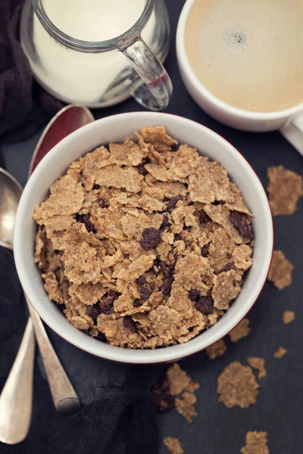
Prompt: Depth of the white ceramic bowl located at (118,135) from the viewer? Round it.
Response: about 19 inches

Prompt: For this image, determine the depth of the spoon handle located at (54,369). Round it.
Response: about 20 inches

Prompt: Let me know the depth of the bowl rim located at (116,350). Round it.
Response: about 18 inches

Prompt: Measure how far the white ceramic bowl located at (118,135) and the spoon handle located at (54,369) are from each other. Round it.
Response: about 6 inches

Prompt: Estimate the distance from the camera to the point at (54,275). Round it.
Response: about 18 inches

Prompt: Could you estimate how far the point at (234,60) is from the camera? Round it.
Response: about 20 inches

